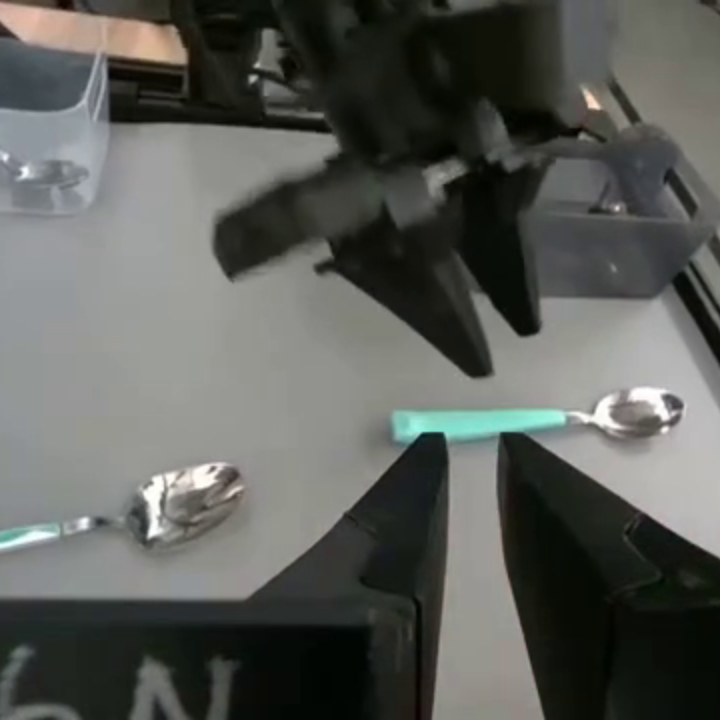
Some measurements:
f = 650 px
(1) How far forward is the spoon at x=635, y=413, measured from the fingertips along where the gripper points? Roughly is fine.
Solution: It's 27 centimeters.
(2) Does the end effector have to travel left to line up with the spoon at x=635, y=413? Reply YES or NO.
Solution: NO
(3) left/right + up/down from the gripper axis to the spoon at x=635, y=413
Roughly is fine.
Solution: Go 12 centimeters right and 12 centimeters down.
